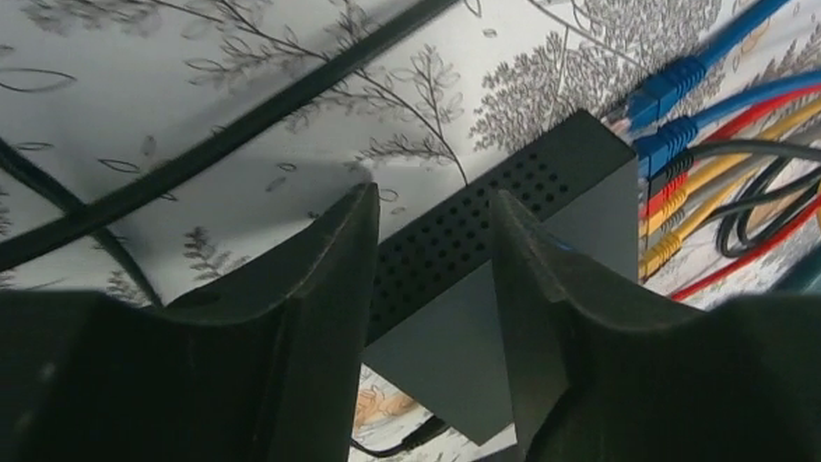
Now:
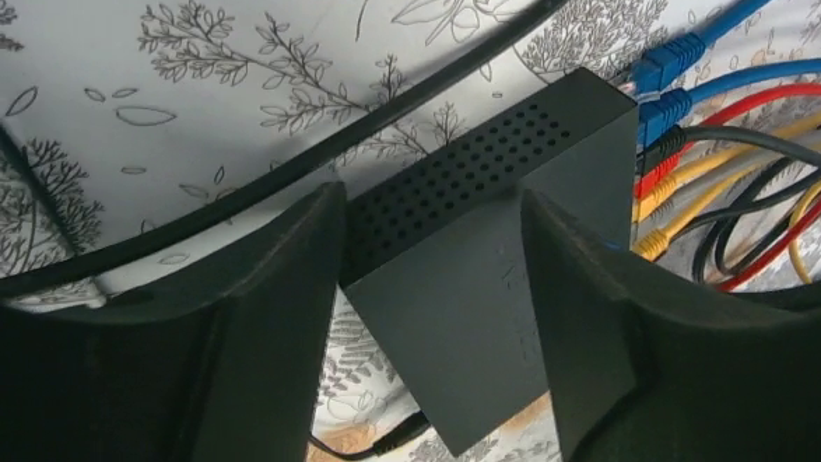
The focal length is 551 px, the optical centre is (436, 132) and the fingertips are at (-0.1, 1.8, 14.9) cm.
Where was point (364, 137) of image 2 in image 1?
[324, 91]
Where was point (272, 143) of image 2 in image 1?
[208, 104]
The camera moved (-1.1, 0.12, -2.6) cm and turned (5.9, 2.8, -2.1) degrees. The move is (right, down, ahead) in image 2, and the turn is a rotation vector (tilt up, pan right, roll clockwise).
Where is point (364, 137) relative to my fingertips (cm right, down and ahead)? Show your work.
Same point in image 1: (324, 91)
Lens distortion: small
With the camera's turn undone = (324, 91) rotated by (-5.9, -2.8, 2.1) degrees = (297, 143)
Shift in x = 297 - 364 = -67 px
Pixels from centre = 297 - 436 = -139 px
Depth = (focal length * move right - pixels from centre * move ahead) / shift = (551 * (-1.1) - (-139) * (-2.6)) / (-67) = (-606.1 - 361.4) / (-67) = -967.5 / (-67) = 14.4 cm
Right of the camera = (x - centre x) * depth / focal length = (364 - 436) * 14.4 / 551 = -1.9 cm
Down from the camera = (y - centre y) * depth / focal length = (137 - 132) * 14.4 / 551 = 0.1 cm
From the fingertips = (right, down, depth) - fingertips = (-1.9, 0.1, 14.4) - (-0.1, 1.8, 14.9) = (-1.8, -1.7, -0.5) cm
Between the fingers? maybe
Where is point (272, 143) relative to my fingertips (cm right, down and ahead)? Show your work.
Same point in image 1: (208, 104)
Lens distortion: small
With the camera's turn undone = (208, 104) rotated by (-5.9, -2.8, 2.1) degrees = (176, 152)
Shift in x = 176 - 272 = -96 px
Pixels from centre = 176 - 436 = -260 px
Depth = (focal length * move right - pixels from centre * move ahead) / shift = (551 * (-1.1) - (-260) * (-2.6)) / (-96) = (-606.1 - 676) / (-96) = -1282.1 / (-96) = 13.4 cm
Right of the camera = (x - centre x) * depth / focal length = (272 - 436) * 13.4 / 551 = -4.0 cm
Down from the camera = (y - centre y) * depth / focal length = (143 - 132) * 13.4 / 551 = 0.3 cm
From the fingertips = (right, down, depth) - fingertips = (-4.0, 0.3, 13.4) - (-0.1, 1.8, 14.9) = (-3.9, -1.5, -1.5) cm
Between the fingers? no
